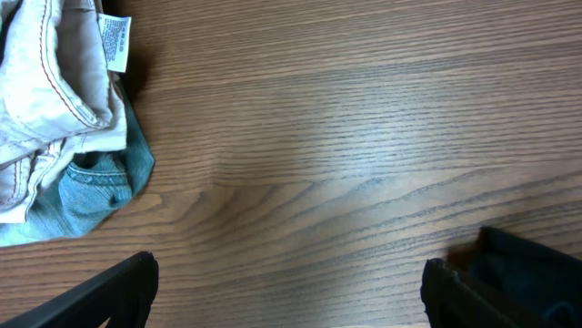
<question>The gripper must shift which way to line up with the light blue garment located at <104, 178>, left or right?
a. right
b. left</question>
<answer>b</answer>
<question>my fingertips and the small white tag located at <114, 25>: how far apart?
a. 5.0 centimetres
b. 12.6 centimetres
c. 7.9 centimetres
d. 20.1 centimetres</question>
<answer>d</answer>
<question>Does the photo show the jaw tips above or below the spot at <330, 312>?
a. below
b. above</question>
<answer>b</answer>
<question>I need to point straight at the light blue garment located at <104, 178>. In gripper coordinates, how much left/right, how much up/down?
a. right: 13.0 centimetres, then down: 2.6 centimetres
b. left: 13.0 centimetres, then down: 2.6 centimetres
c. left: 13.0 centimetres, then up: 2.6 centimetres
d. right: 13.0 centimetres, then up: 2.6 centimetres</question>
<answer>b</answer>
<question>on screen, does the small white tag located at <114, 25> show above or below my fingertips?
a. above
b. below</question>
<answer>a</answer>
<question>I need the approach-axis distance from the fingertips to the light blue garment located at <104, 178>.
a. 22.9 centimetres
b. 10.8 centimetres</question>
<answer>b</answer>
